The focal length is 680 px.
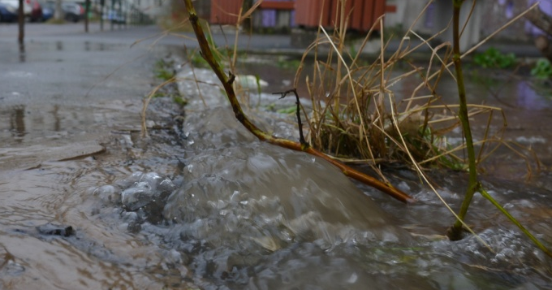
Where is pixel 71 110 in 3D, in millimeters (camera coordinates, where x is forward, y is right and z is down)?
(2678, -818, -140)

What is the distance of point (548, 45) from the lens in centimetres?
480

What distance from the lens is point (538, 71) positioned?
6347 mm

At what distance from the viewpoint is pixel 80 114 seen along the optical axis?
2551 mm

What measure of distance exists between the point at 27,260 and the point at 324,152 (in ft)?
3.38

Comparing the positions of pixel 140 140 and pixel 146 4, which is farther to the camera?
pixel 146 4

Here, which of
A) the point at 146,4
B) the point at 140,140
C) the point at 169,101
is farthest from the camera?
the point at 146,4

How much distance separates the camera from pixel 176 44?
29.7 feet

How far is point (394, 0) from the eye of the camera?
54.8 feet

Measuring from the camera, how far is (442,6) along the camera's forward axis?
854 cm

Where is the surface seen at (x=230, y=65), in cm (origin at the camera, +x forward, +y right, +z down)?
(167, -11, -19)

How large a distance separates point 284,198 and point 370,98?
2.22 ft

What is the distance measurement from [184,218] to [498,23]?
574 inches

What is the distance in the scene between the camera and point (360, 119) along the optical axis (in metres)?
1.88

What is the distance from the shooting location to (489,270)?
1211mm

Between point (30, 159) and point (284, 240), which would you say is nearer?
point (284, 240)

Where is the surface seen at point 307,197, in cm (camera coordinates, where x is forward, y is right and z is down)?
(139, 6, 11)

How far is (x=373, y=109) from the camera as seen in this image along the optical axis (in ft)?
7.79

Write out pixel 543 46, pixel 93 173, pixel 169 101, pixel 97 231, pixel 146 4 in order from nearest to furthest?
pixel 97 231
pixel 93 173
pixel 169 101
pixel 543 46
pixel 146 4

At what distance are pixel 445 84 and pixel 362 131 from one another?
3.45 m

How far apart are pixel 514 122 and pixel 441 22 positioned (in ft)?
18.7

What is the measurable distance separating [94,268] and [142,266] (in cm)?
8

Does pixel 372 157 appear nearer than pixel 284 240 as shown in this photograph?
No
